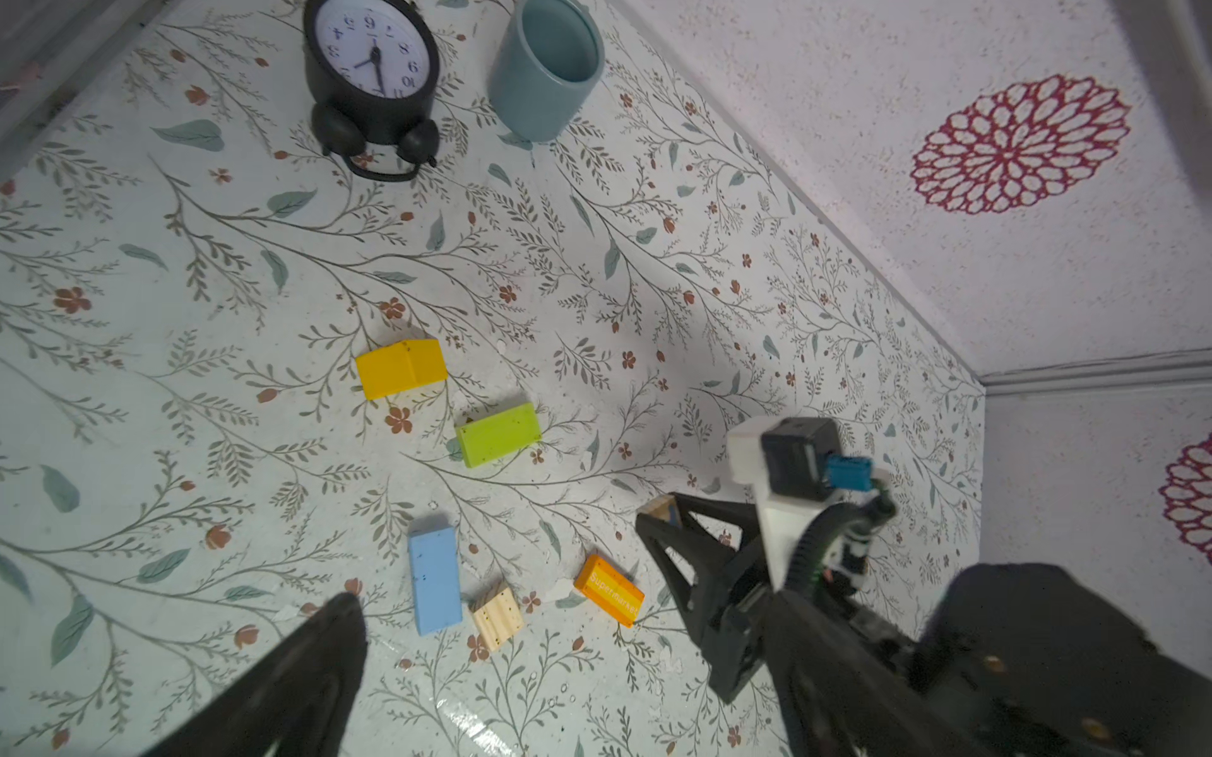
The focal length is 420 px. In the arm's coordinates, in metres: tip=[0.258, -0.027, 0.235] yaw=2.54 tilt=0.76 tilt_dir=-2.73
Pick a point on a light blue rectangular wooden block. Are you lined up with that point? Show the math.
Light blue rectangular wooden block: pixel (435, 581)
Where the gripper would land if lowered vertically: (417, 502)
Gap right in the image ≈ 0.012 m
Gap up in the image ≈ -0.048 m
Image right, in the arm's axes = (cos(yaw), sin(yaw)) = (cos(2.54), sin(2.54)) = (-0.824, 0.566)
Image up, in the arm's axes = (-sin(yaw), cos(yaw)) = (-0.566, -0.824)
Move = gap right × image right + gap up × image up = 0.012 × (-0.824, 0.566) + (-0.048) × (-0.566, -0.824) = (0.017, 0.046) m
Target = tip + move = (0.258, -0.027) + (0.017, 0.046) = (0.275, 0.019) m
Distance to move = √(0.017² + 0.046²) = 0.049 m
Lined up (within 0.02 m)? 0.049 ≥ 0.02, so no
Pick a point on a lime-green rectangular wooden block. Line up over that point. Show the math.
Lime-green rectangular wooden block: pixel (499, 433)
Where the gripper would land if lowered vertically: (417, 502)
Gap right in the image ≈ 0.054 m
Gap up in the image ≈ 0.045 m
Image right, in the arm's axes = (cos(yaw), sin(yaw)) = (cos(2.54), sin(2.54)) = (-0.824, 0.566)
Image up, in the arm's axes = (-sin(yaw), cos(yaw)) = (-0.566, -0.824)
Move = gap right × image right + gap up × image up = 0.054 × (-0.824, 0.566) + 0.045 × (-0.566, -0.824) = (-0.070, -0.007) m
Target = tip + move = (0.258, -0.027) + (-0.070, -0.007) = (0.188, -0.034) m
Distance to move = √((-0.070)² + (-0.007)²) = 0.070 m
Lined up before moving (within 0.02 m)? 0.070 ≥ 0.02, so no
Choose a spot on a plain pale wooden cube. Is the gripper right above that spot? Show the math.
Plain pale wooden cube: pixel (497, 617)
Where the gripper would land if lowered vertically: (417, 502)
Gap right in the image ≈ 0.056 m
Gap up in the image ≈ -0.077 m
Image right, in the arm's axes = (cos(yaw), sin(yaw)) = (cos(2.54), sin(2.54)) = (-0.824, 0.566)
Image up, in the arm's axes = (-sin(yaw), cos(yaw)) = (-0.566, -0.824)
Move = gap right × image right + gap up × image up = 0.056 × (-0.824, 0.566) + (-0.077) × (-0.566, -0.824) = (-0.003, 0.095) m
Target = tip + move = (0.258, -0.027) + (-0.003, 0.095) = (0.255, 0.068) m
Distance to move = √((-0.003)² + 0.095²) = 0.095 m
Lined up (within 0.02 m)? 0.095 ≥ 0.02, so no
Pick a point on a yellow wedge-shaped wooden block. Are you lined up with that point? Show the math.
Yellow wedge-shaped wooden block: pixel (401, 369)
Where the gripper would land if lowered vertically: (417, 502)
Gap right in the image ≈ -0.018 m
Gap up in the image ≈ 0.084 m
Image right, in the arm's axes = (cos(yaw), sin(yaw)) = (cos(2.54), sin(2.54)) = (-0.824, 0.566)
Image up, in the arm's axes = (-sin(yaw), cos(yaw)) = (-0.566, -0.824)
Move = gap right × image right + gap up × image up = -0.018 × (-0.824, 0.566) + 0.084 × (-0.566, -0.824) = (-0.033, -0.079) m
Target = tip + move = (0.258, -0.027) + (-0.033, -0.079) = (0.225, -0.106) m
Distance to move = √((-0.033)² + (-0.079)²) = 0.086 m
Lined up (within 0.02 m)? 0.086 ≥ 0.02, so no
